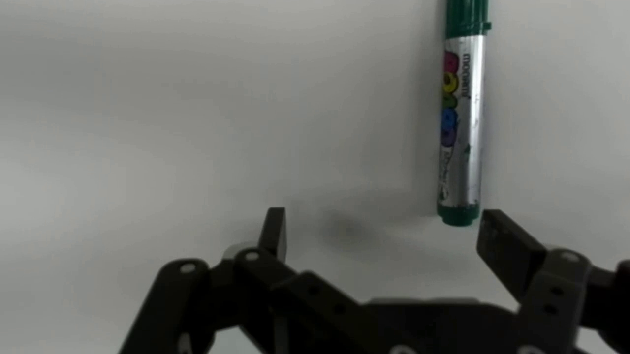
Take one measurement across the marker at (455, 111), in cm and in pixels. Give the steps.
Physical size: about 1.7 cm
Opposite edges: (441, 111), (482, 113)
Size in the image = sqrt((482 - 441)^2 + (113 - 111)^2) = 41 px
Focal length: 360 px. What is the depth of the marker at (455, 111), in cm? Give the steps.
Distance = focal length * physical size / size in the image = 360 * 1.7 / 41 = 14.9 cm
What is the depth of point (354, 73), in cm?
17.3
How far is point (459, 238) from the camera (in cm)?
19.3
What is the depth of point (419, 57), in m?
0.17
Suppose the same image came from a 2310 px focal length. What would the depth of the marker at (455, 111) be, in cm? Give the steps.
Distance = focal length * physical size / size in the image = 2310 * 1.7 / 41 = 95.8 cm
